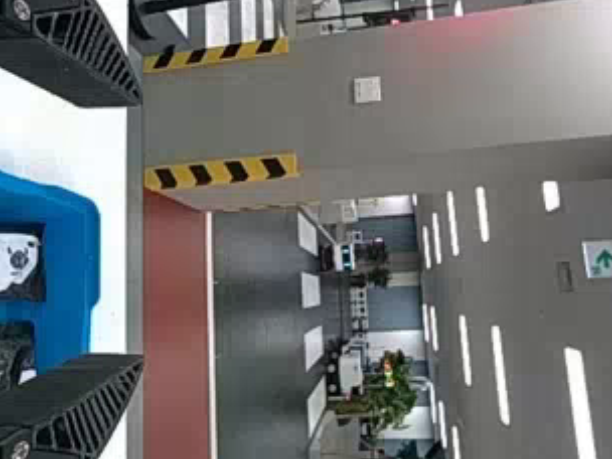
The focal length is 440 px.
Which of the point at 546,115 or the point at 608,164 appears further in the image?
the point at 608,164

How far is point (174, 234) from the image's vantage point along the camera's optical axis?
106.60 inches

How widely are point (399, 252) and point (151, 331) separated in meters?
10.608

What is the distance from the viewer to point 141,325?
2.449m

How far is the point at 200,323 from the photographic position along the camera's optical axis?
2874 millimetres

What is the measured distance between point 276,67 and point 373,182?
2.547 feet

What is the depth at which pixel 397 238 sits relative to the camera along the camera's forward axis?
491.62 inches

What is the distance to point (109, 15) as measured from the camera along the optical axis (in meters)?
0.698

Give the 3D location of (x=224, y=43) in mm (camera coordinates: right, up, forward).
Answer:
(-699, 1598, 3721)

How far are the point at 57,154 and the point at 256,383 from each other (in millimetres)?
3795

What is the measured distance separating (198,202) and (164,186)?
0.391 m

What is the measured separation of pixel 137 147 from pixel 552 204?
10.922 ft

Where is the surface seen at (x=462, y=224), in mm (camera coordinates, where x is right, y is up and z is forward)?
(2712, 89, 7619)

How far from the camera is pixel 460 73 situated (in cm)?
200.8

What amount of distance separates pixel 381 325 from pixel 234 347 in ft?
30.898

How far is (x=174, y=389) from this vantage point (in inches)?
104.09

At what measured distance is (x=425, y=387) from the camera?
11236 millimetres

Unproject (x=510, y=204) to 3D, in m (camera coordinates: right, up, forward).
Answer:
(2.296, 0.284, 4.916)

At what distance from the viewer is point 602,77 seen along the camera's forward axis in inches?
74.69

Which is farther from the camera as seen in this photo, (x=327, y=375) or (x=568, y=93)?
(x=327, y=375)

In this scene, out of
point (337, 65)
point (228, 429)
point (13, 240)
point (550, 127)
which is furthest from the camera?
point (228, 429)

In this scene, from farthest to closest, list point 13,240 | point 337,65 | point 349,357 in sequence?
1. point 349,357
2. point 337,65
3. point 13,240

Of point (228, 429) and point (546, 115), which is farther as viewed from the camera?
point (228, 429)
